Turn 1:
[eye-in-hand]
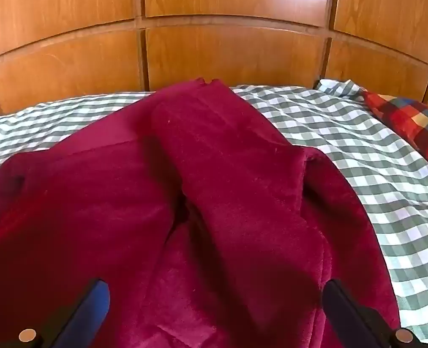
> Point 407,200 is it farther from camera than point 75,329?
yes
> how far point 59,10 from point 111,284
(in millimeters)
Close to 547 mm.
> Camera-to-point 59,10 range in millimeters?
The camera is 391 mm from point 59,10.
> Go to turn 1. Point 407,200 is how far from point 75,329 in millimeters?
roughly 327 mm
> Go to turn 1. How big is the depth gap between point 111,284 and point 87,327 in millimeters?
I'd say 58 mm.
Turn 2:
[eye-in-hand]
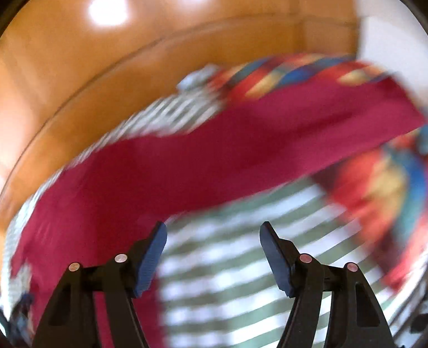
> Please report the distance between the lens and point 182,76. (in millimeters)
Around 387 mm.
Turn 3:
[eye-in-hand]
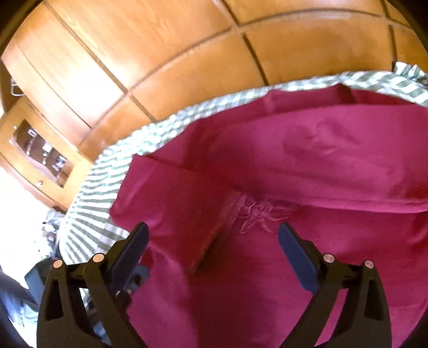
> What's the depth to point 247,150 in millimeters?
It's about 191 mm away.
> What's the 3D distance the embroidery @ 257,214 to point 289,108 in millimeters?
Straight line: 163 mm.
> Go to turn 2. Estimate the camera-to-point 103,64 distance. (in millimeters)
Close to 287 mm.
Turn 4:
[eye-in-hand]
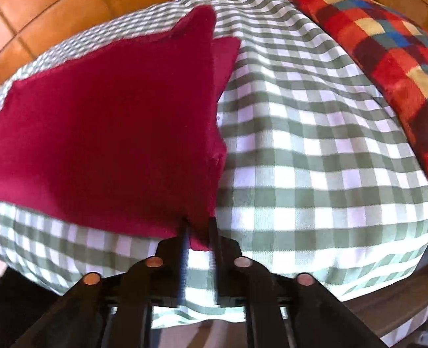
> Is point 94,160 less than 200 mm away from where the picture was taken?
yes
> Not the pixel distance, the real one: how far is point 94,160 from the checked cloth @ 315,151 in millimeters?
Around 190 mm.
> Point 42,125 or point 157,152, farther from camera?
That would be point 42,125.
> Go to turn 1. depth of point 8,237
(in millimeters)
It's roughly 156 mm from the lens.
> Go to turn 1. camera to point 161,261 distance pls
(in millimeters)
Close to 163 mm.
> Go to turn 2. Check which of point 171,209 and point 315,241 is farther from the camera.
It's point 171,209.
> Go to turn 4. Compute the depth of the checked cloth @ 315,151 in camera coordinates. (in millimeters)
154 mm from the camera.
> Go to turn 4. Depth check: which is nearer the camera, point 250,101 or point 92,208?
Looks like point 92,208.
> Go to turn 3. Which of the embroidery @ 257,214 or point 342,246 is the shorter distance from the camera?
That's point 342,246.
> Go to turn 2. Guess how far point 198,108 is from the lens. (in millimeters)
About 314 mm.
